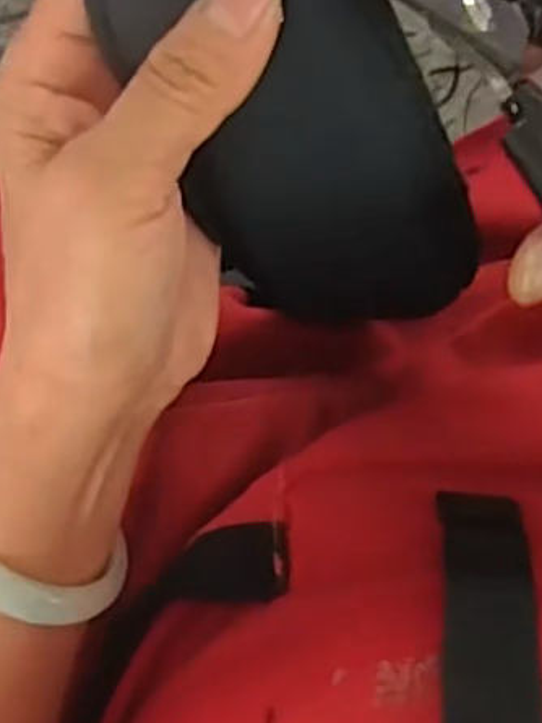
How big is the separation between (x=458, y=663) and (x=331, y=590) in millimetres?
57

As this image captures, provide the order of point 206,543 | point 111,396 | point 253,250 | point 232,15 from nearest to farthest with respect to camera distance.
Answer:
point 232,15 → point 111,396 → point 253,250 → point 206,543

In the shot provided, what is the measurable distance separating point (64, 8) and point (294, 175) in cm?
6.9

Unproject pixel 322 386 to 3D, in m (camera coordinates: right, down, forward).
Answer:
(0.020, 0.010, 0.380)

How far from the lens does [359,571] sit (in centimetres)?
28.9

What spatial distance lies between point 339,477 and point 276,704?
8.4cm

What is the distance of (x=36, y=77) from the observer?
0.222 metres

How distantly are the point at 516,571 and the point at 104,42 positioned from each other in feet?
0.579

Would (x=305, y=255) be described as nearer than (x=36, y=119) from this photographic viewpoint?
No

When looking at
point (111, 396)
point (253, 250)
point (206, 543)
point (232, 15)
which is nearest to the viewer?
point (232, 15)

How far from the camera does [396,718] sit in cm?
24.9

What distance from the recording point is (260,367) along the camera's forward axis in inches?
15.34

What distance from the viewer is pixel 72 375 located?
22.6 cm

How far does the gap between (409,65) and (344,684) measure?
16.5 cm

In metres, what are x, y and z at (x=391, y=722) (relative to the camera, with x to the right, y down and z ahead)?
(0.031, 0.094, 0.250)

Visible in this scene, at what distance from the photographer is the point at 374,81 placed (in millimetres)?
227

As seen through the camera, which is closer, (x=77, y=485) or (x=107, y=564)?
(x=77, y=485)

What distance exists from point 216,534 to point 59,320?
12.6cm

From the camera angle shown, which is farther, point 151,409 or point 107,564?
point 107,564

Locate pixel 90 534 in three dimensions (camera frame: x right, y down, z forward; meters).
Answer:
(-0.052, 0.050, 0.270)

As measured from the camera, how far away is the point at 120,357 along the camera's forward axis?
0.734 feet

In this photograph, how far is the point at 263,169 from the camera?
0.234m

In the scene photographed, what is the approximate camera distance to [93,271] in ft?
0.690
